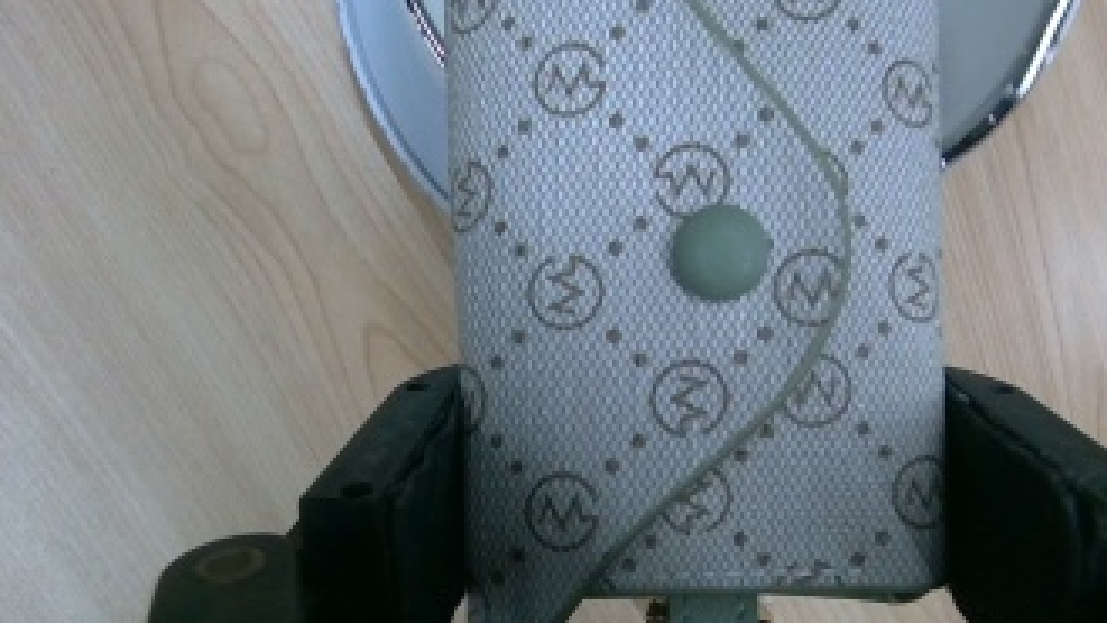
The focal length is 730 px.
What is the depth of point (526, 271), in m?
0.080
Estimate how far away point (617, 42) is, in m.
0.079
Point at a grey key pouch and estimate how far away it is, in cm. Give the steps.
Location: (691, 281)
Edges: (459, 309), (937, 309)
Size in the image = 937 − 459 = 478 px
True size ≈ 5.4 cm
Depth = focal length × true size / size in the image = 730 × 5.4 / 478 = 8.2 cm
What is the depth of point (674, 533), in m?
0.081
